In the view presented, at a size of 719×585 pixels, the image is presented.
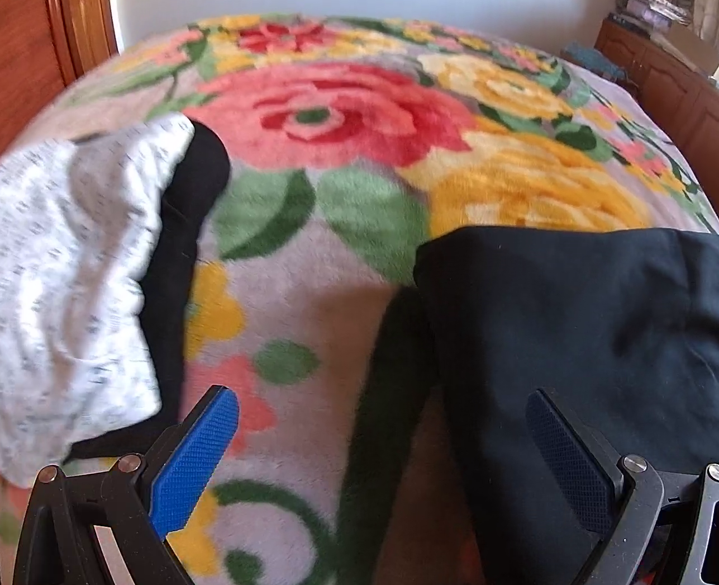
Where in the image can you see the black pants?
[598, 336]

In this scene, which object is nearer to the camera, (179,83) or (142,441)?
(142,441)

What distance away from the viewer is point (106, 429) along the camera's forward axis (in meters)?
0.182

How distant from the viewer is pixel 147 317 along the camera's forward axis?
0.224m

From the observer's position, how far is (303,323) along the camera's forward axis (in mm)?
275

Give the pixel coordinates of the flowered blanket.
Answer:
(329,124)

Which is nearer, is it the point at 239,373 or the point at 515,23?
the point at 239,373

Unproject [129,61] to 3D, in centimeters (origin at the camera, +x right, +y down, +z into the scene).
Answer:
(-41.5, -40.2, 41.2)

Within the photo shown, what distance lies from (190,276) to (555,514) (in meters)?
0.321

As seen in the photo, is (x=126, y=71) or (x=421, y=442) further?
(x=126, y=71)

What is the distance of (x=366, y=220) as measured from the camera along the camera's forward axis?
0.327 metres

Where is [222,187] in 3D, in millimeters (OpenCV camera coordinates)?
(-131, -99, 305)

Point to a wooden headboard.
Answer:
(0, 45)

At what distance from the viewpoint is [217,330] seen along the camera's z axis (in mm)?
262

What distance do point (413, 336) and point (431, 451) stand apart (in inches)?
3.61

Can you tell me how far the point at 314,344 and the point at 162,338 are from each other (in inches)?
4.68

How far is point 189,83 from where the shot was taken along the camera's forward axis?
0.388 meters

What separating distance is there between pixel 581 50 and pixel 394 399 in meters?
1.881

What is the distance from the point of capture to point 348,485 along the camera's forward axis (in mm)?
215

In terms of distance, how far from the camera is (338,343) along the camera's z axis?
0.886 feet
